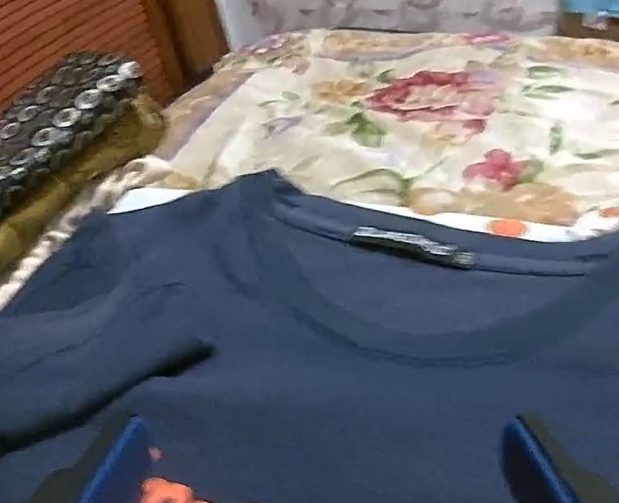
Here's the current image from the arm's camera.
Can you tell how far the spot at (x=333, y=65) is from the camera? 1.08 meters.
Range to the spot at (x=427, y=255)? 0.22 meters.
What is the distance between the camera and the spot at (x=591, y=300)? 0.18 meters.
